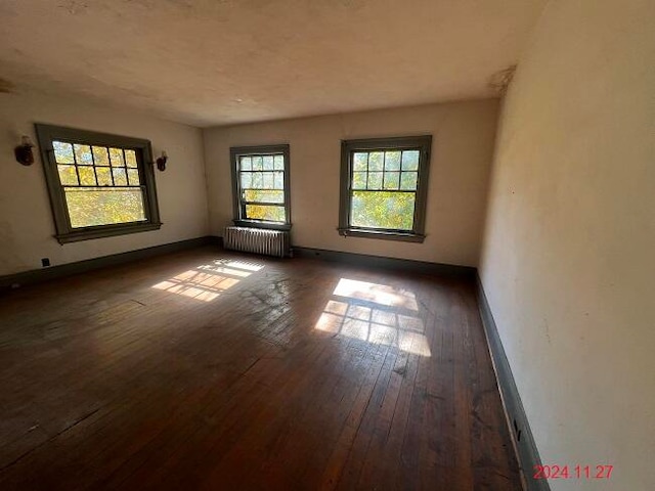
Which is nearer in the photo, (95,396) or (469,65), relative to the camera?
(95,396)

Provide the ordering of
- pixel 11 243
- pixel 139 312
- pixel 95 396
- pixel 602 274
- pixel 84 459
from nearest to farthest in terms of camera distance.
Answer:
1. pixel 602 274
2. pixel 84 459
3. pixel 95 396
4. pixel 139 312
5. pixel 11 243

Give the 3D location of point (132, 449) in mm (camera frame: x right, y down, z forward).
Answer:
(-1062, 1113, 1453)

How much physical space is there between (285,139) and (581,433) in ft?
16.8

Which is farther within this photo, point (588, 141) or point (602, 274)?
point (588, 141)

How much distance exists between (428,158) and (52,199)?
216 inches

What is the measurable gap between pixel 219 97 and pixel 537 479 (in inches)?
184

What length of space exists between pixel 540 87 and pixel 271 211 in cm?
459

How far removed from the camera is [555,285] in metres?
1.25

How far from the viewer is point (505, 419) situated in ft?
5.49

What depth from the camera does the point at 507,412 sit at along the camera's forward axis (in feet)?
5.61

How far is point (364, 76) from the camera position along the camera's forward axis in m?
2.94

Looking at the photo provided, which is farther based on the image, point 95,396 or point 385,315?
point 385,315

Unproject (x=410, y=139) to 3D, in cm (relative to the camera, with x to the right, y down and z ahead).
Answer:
(128, -162, 408)

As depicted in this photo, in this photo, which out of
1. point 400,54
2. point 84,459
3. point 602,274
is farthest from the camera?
point 400,54

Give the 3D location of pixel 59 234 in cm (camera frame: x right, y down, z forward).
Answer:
(-394, -16, 392)

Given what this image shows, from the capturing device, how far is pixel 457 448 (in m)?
1.49

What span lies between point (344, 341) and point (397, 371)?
1.87 ft

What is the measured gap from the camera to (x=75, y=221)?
4.11 meters

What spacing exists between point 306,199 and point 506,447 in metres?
4.31

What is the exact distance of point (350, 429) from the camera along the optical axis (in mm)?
1592

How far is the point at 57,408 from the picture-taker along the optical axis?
171 cm

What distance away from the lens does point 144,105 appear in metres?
4.16
